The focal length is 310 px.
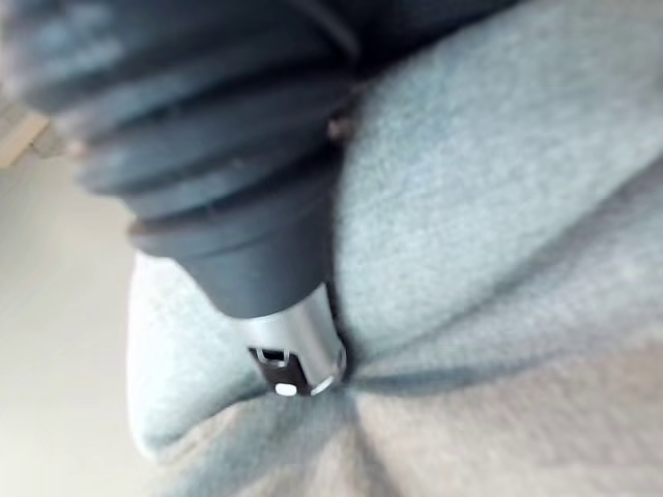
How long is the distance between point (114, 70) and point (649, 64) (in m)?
0.154

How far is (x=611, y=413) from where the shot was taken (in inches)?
3.36

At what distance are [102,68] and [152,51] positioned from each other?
0.017 metres

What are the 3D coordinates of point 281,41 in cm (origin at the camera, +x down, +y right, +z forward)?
(-6.6, -1.2, 9.4)

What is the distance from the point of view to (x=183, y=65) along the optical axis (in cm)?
9.0

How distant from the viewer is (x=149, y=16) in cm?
8.0

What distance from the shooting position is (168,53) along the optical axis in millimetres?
87

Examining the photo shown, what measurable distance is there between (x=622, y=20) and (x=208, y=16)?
116 mm

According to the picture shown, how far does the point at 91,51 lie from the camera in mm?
87

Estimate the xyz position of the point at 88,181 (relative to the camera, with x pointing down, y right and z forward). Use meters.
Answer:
(-0.028, -0.083, 0.110)

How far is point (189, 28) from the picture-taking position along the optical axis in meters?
0.085

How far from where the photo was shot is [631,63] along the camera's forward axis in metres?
0.087

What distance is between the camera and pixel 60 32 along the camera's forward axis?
0.084 meters

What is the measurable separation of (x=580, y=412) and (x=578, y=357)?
0.052 feet

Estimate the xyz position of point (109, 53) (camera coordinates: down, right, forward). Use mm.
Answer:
(-58, -60, 87)

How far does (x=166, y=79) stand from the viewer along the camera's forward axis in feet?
0.299
